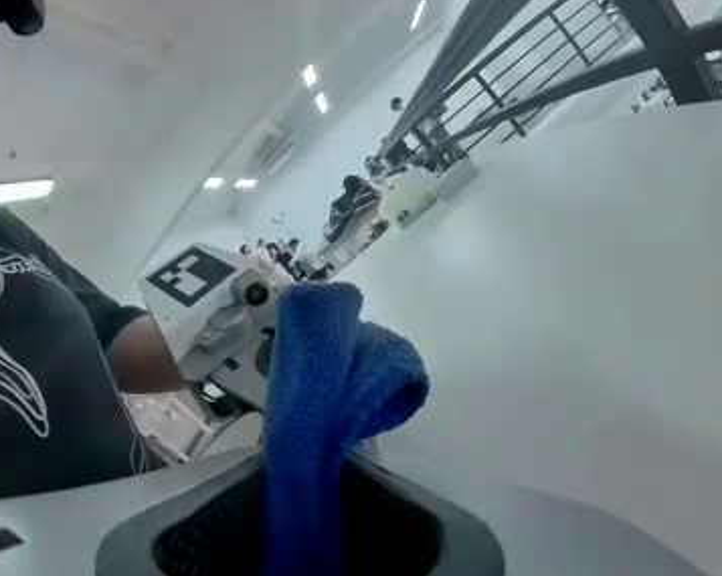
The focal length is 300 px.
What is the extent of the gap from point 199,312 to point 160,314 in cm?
2.6

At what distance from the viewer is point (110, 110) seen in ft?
8.148

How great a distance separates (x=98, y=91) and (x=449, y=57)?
143.59 inches

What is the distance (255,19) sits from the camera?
8.916 feet

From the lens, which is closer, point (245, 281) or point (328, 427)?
point (328, 427)

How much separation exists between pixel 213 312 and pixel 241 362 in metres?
0.041

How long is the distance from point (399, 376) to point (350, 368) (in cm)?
1.7

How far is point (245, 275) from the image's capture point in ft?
0.678

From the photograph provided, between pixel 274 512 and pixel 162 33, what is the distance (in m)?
4.078

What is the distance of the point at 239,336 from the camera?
199mm

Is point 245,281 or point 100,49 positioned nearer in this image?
point 245,281

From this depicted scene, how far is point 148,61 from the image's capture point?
245.3 cm

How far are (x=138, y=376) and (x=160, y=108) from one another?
4013 mm

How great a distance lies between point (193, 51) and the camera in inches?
103.33

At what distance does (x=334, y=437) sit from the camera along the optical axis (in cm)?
9.2

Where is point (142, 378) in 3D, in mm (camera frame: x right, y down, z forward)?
(-260, 110, 301)

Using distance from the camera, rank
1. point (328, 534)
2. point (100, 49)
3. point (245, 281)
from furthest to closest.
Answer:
point (100, 49) > point (245, 281) > point (328, 534)

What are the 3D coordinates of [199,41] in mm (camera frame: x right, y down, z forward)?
(-1675, -2804, 2582)

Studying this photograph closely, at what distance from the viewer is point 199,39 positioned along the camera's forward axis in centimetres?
256.2

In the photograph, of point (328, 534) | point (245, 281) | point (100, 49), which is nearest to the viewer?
point (328, 534)

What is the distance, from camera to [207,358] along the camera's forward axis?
0.189 m

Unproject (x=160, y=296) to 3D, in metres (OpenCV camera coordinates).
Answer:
(-0.137, 0.005, 0.182)
